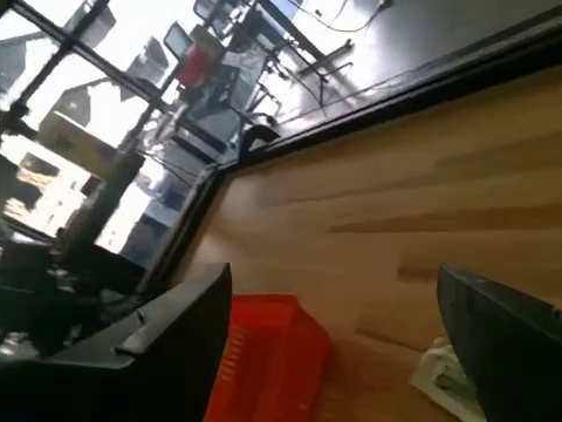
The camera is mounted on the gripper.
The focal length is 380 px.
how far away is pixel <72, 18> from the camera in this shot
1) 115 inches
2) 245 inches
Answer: 1
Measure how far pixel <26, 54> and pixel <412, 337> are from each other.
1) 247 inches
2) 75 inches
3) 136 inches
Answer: 3
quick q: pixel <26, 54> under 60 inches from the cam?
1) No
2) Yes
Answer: 1
